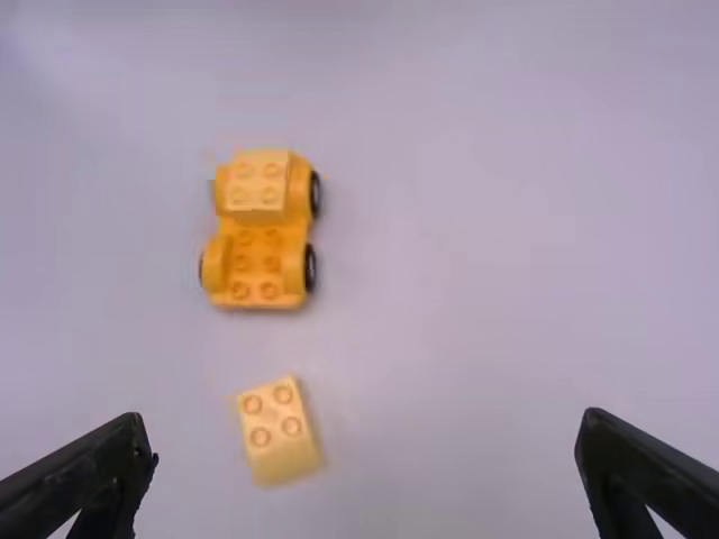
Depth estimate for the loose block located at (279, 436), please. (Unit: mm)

Around 217 millimetres

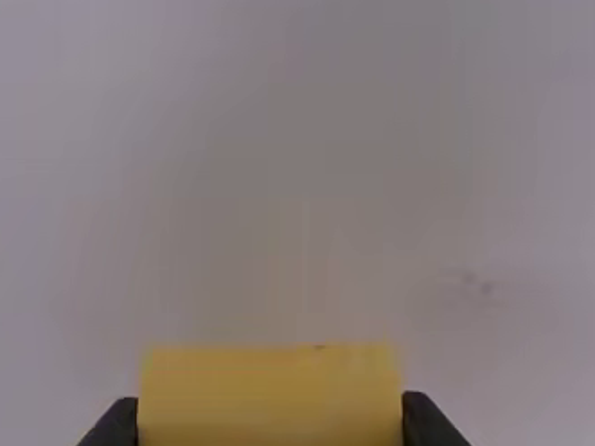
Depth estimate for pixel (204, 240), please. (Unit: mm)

Around 126 millimetres

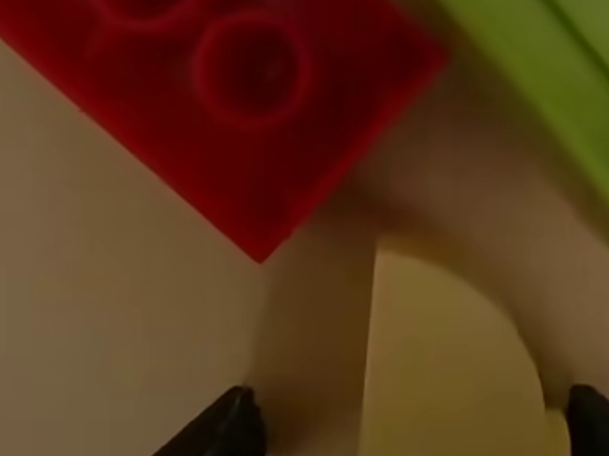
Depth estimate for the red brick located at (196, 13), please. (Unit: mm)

Around 75 millimetres

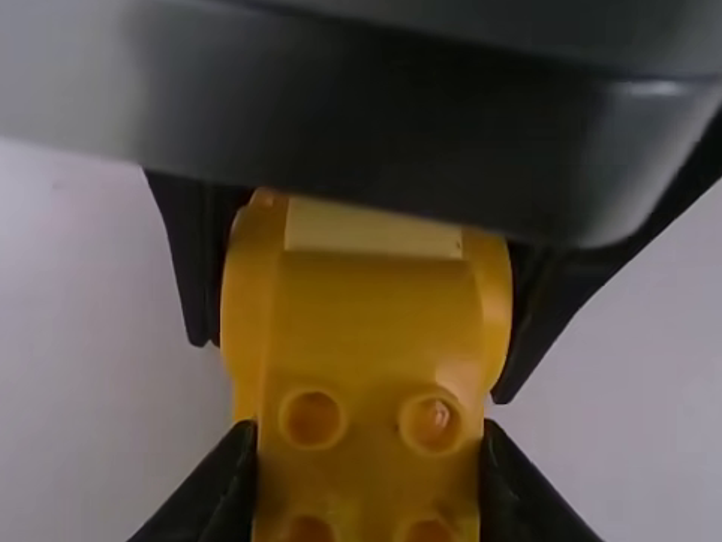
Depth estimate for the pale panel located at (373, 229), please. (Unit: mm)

Around 100 millimetres

